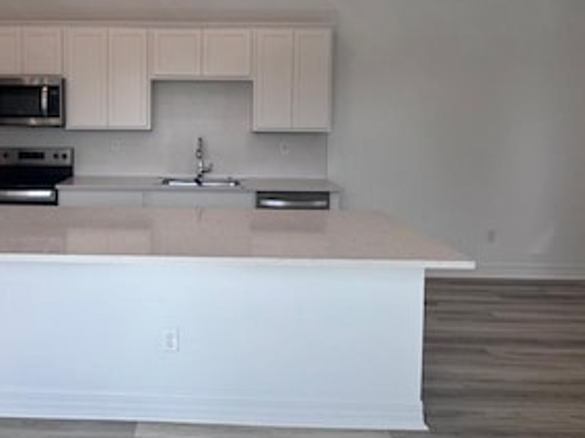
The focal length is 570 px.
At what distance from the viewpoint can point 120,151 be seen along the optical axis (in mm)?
5091

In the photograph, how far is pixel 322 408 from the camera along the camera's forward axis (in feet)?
9.73

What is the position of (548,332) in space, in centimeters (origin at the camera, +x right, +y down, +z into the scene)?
(169, 73, 445)

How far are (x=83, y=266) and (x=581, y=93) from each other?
15.8 feet

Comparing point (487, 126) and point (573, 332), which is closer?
point (573, 332)

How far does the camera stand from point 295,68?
16.0 feet

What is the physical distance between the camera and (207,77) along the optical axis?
481 cm

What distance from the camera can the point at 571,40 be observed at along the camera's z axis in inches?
216

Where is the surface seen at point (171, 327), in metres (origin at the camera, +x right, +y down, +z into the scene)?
(-0.61, 0.52, 2.82)

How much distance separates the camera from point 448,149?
5556 millimetres

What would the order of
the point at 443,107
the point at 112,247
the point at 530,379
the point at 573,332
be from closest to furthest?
the point at 112,247, the point at 530,379, the point at 573,332, the point at 443,107

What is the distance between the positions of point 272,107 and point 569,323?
107 inches

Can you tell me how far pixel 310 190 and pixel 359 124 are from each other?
0.99 meters

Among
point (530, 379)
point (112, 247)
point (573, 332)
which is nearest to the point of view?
point (112, 247)

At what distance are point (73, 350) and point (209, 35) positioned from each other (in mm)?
2998

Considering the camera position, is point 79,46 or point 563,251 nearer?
point 79,46

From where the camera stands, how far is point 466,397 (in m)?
3.37

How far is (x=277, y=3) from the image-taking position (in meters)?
5.09

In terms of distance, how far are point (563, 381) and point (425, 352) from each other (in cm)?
73

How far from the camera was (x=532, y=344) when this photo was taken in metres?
4.19

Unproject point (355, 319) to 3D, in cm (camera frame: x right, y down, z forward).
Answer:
(27, 46, 292)

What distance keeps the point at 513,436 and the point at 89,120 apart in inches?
147

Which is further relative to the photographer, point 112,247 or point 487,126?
point 487,126
